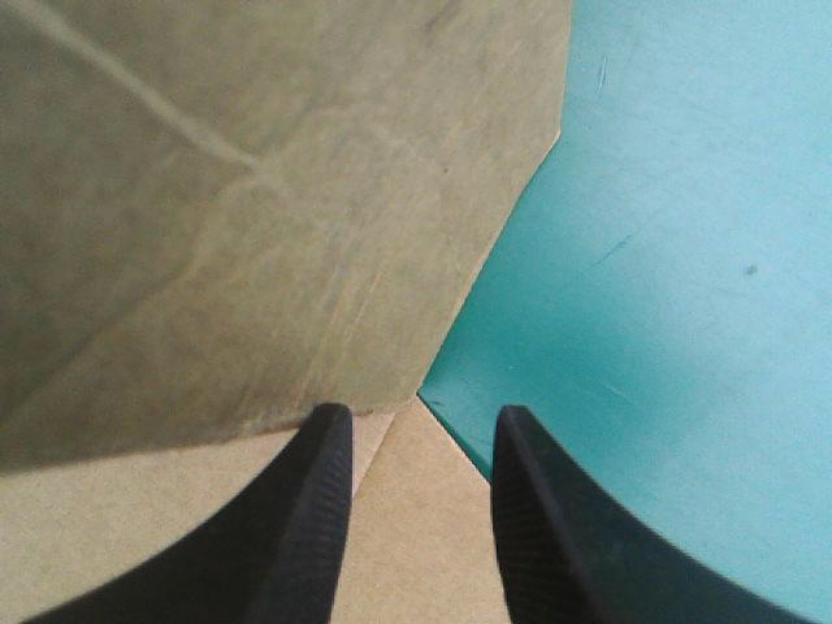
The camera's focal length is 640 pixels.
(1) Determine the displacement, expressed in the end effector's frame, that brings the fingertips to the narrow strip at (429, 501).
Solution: right by 0.1in; down by 3.0in; forward by 3.0in
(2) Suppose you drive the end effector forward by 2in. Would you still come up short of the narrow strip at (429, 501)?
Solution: yes
